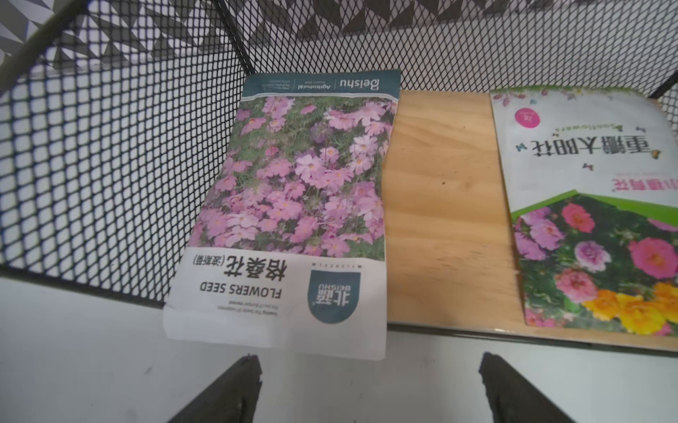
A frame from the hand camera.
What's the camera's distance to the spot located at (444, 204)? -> About 0.15 m from the camera.
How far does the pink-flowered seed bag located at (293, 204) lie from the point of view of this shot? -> It's 0.15 m away.
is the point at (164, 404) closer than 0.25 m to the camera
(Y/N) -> Y
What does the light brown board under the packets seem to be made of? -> It seems to be made of wood, since a grain pattern and knots are visible.
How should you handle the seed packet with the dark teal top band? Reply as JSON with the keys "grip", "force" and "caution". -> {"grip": "pinch the edge that overhangs the board", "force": "gentle", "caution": "avoid creasing or tearing the thin packet"}
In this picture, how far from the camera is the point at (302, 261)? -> The camera is 0.14 m from the point at (302, 261).
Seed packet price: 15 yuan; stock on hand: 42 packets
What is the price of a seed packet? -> 15 yuan
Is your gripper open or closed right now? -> Open
